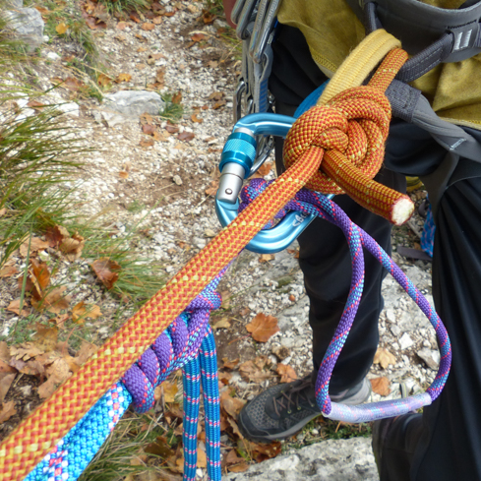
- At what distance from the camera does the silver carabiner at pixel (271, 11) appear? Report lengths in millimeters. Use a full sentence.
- The silver carabiner at pixel (271, 11) has a depth from the camera of 521 millimeters.
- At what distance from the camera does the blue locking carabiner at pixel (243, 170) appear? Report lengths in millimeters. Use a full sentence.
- The blue locking carabiner at pixel (243, 170) has a depth from the camera of 387 millimeters.
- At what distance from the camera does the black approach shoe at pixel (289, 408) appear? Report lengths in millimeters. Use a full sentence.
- The black approach shoe at pixel (289, 408) has a depth from the camera of 851 millimeters.
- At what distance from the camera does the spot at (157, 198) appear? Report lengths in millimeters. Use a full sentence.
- The spot at (157, 198) has a depth from the camera of 1178 millimeters.
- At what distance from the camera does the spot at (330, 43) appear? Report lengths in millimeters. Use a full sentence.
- The spot at (330, 43) has a depth from the camera of 500 millimeters.
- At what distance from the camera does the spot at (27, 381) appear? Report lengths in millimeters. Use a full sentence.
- The spot at (27, 381) has a depth from the camera of 745 millimeters.
